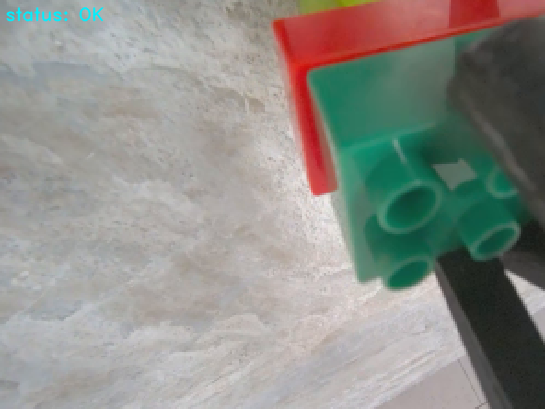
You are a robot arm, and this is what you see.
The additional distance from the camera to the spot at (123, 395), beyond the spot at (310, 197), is 9.2 centimetres.
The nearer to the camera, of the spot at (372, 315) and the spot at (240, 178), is the spot at (240, 178).
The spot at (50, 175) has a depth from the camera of 16.5 centimetres.
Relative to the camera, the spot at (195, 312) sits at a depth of 24.5 centimetres.
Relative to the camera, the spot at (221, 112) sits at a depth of 15.7 centimetres.
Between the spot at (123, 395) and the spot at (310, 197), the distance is 19.5 centimetres.
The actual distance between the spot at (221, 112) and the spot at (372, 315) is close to 21.9 centimetres.
